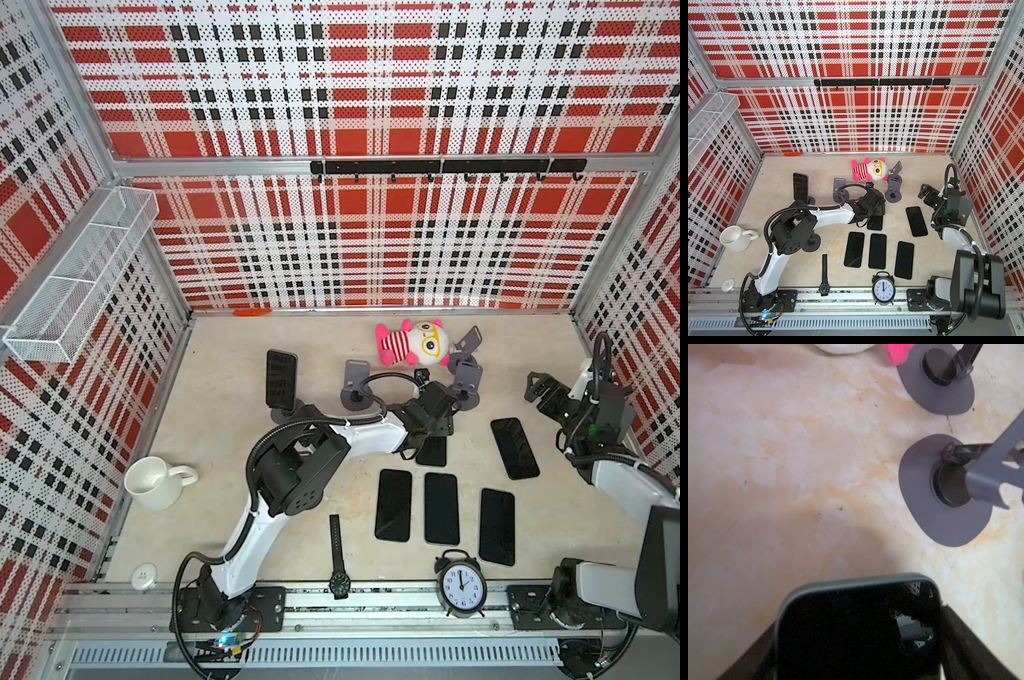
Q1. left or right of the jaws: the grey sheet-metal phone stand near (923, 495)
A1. right

